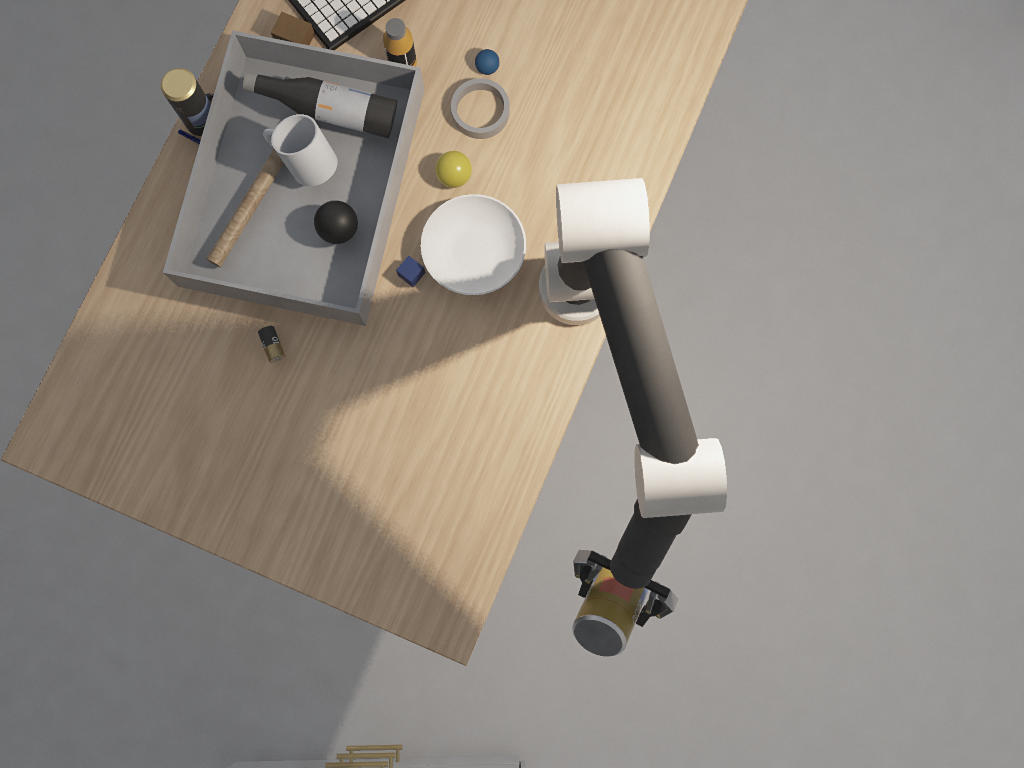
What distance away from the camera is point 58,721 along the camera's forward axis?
2.465m

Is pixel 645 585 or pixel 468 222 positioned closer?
pixel 645 585

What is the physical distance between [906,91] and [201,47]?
5.725 ft

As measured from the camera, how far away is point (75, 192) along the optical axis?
8.877 feet

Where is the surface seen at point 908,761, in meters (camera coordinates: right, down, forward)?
(0.865, 0.823, 2.437)

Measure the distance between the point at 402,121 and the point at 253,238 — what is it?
301 mm

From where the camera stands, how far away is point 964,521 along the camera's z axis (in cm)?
253.8

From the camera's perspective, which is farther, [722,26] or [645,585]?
[722,26]

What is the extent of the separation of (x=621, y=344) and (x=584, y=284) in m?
0.295

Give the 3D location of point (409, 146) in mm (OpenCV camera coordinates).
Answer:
(-162, -376, 1767)

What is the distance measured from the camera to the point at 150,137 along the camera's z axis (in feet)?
8.965

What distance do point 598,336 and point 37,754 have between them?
1645mm

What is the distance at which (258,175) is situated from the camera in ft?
5.710

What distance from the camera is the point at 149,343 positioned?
67.52 inches

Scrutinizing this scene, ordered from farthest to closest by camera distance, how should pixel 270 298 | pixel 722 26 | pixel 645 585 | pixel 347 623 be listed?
pixel 347 623 → pixel 722 26 → pixel 270 298 → pixel 645 585

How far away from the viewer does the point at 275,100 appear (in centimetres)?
178.9

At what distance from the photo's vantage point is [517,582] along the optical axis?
2.517 m
